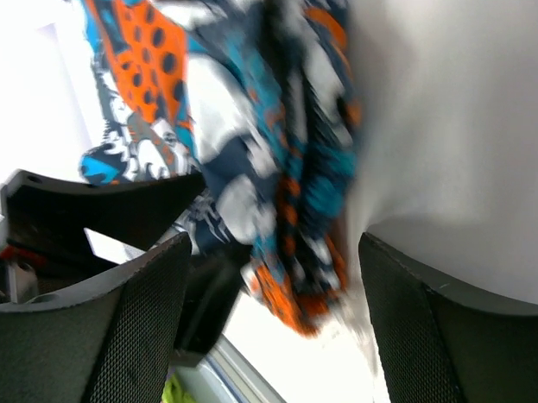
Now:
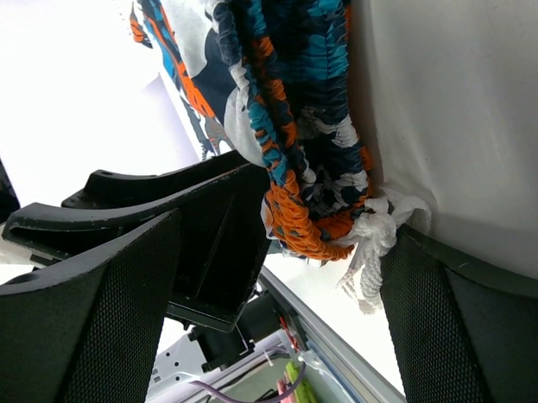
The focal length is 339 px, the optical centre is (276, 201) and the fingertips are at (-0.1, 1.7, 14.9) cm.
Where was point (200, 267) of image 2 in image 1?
[187, 324]
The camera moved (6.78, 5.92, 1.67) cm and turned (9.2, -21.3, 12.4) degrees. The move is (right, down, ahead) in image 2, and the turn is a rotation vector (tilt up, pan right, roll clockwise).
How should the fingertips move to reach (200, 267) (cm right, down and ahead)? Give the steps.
Match in image 1: (187, 324)
Lens distortion: small
Without the rotation = (187, 324) rotated by (-9.2, 21.3, -12.4) degrees = (349, 392)
Disparity in x = 349 - 200 = 149 px
Pixels from centre = 349 - 276 = 73 px
Depth = (focal length * move right - pixels from centre * move ahead) / disparity = (339 * 6.78 - 73 * 1.67) / 149 = (2298.42 - 121.91) / 149 = 2176.51 / 149 = 14.6 cm
Right of the camera = (x - centre x) * depth / focal length = (200 - 276) * 14.6 / 339 = -3.3 cm
Down from the camera = (y - centre y) * depth / focal length = (267 - 201) * 14.6 / 339 = 2.8 cm
From the fingertips = (right, down, depth) - fingertips = (-3.3, 2.8, 14.6) - (-0.1, 1.7, 14.9) = (-3.2, 1.1, -0.3) cm
Between the fingers? maybe
